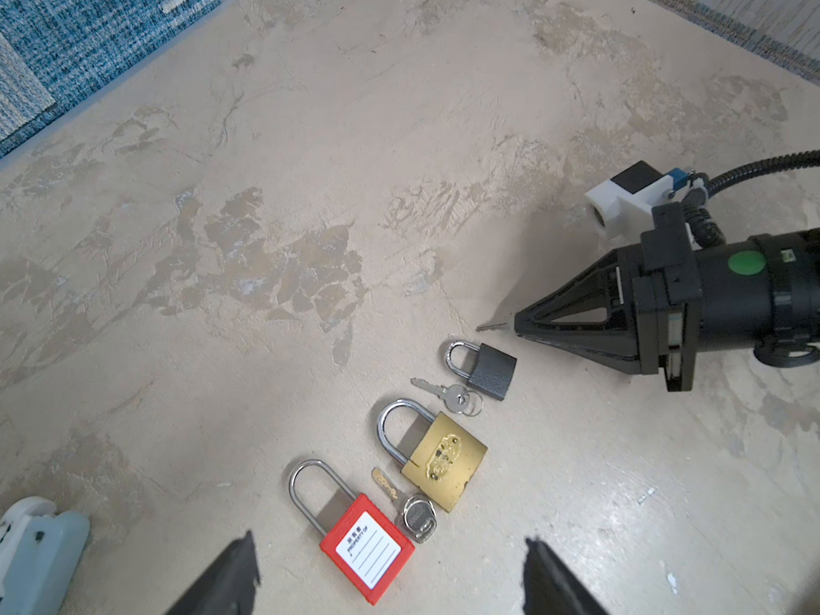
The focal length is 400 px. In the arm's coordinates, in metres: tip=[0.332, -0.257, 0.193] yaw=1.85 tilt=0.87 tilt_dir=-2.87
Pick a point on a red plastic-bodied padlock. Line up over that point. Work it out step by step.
Red plastic-bodied padlock: pixel (366, 550)
Where the gripper would land: (383, 539)
Error right in the image ≈ -0.010 m
Error up in the image ≈ -0.005 m
Image right, in the arm's axes = (cos(yaw), sin(yaw)) = (cos(1.85), sin(1.85)) = (-0.276, 0.961)
Image up, in the arm's axes = (-sin(yaw), cos(yaw)) = (-0.961, -0.276)
Move = error right * image right + error up * image up = -0.010 * (-0.276, 0.961) + (-0.005) * (-0.961, -0.276) = (0.008, -0.008) m
Target = tip + move = (0.332, -0.257) + (0.008, -0.008) = (0.340, -0.265) m
Length of the move = sqrt(0.008^2 + (-0.008)^2) = 0.011 m
Lined up before the move (within 0.02 m)? 0.011 < 0.02, so yes
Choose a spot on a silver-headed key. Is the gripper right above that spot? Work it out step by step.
Silver-headed key: pixel (416, 515)
Where the gripper would land: (383, 539)
Error right in the image ≈ 0.023 m
Error up in the image ≈ 0.013 m
Image right, in the arm's axes = (cos(yaw), sin(yaw)) = (cos(1.85), sin(1.85)) = (-0.276, 0.961)
Image up, in the arm's axes = (-sin(yaw), cos(yaw)) = (-0.961, -0.276)
Move = error right * image right + error up * image up = 0.023 * (-0.276, 0.961) + 0.013 * (-0.961, -0.276) = (-0.019, 0.019) m
Target = tip + move = (0.332, -0.257) + (-0.019, 0.019) = (0.313, -0.238) m
Length of the move = sqrt((-0.019)^2 + 0.019^2) = 0.027 m
Lined up (within 0.02 m)? 0.027 >= 0.02, so no
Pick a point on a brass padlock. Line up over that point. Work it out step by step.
Brass padlock: pixel (448, 462)
Where the gripper would land: (383, 539)
Error right in the image ≈ 0.043 m
Error up in the image ≈ 0.043 m
Image right, in the arm's axes = (cos(yaw), sin(yaw)) = (cos(1.85), sin(1.85)) = (-0.276, 0.961)
Image up, in the arm's axes = (-sin(yaw), cos(yaw)) = (-0.961, -0.276)
Move = error right * image right + error up * image up = 0.043 * (-0.276, 0.961) + 0.043 * (-0.961, -0.276) = (-0.053, 0.029) m
Target = tip + move = (0.332, -0.257) + (-0.053, 0.029) = (0.279, -0.228) m
Length of the move = sqrt((-0.053)^2 + 0.029^2) = 0.060 m
Lined up before the move (within 0.02 m)? 0.060 >= 0.02, so no
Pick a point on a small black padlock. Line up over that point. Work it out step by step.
Small black padlock: pixel (492, 369)
Where the gripper would land: (383, 539)
Error right in the image ≈ 0.079 m
Error up in the image ≈ 0.104 m
Image right, in the arm's axes = (cos(yaw), sin(yaw)) = (cos(1.85), sin(1.85)) = (-0.276, 0.961)
Image up, in the arm's axes = (-sin(yaw), cos(yaw)) = (-0.961, -0.276)
Move = error right * image right + error up * image up = 0.079 * (-0.276, 0.961) + 0.104 * (-0.961, -0.276) = (-0.122, 0.047) m
Target = tip + move = (0.332, -0.257) + (-0.122, 0.047) = (0.210, -0.210) m
Length of the move = sqrt((-0.122)^2 + 0.047^2) = 0.131 m
Lined up before the move (within 0.02 m)? 0.131 >= 0.02, so no
